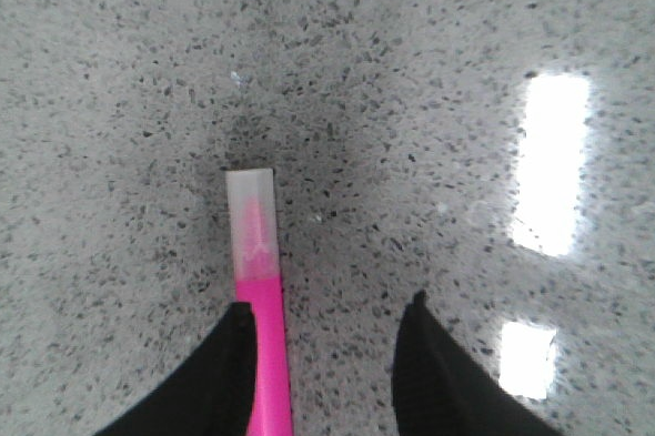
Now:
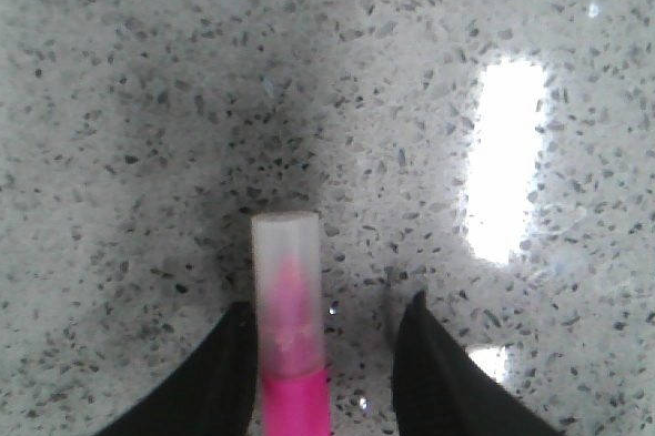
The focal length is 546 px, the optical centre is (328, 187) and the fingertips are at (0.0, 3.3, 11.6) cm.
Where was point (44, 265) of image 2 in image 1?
[90, 209]
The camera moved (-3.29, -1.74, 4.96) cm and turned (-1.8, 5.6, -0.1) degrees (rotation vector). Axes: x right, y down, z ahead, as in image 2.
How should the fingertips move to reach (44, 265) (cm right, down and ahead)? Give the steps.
Match in image 1: (90, 209)
Lens distortion: small
Without the rotation = (90, 209) rotated by (1.8, -5.6, 0.1) degrees = (24, 192)
Parallax in y = 192 - 265 = -73 px
Pixels from centre = 192 - 187 = 5 px
Depth = (focal length * move down - pixels from centre * move ahead) / parallax = (546 * (-1.74) - 5 * 4.96) / (-73) = (-950.04 - 24.8) / (-73) = -974.84 / (-73) = 13.4 cm
Right of the camera = (x - centre x) * depth / focal length = (44 - 328) * 13.4 / 546 = -7.0 cm
Down from the camera = (y - centre y) * depth / focal length = (265 - 187) * 13.4 / 546 = 1.9 cm
Offset = (right, down, depth) - fingertips = (-7.0, 1.9, 13.4) - (0.0, 3.3, 11.6) = (-7.0, -1.4, 1.8) cm
Is that point where the fingertips would close? no
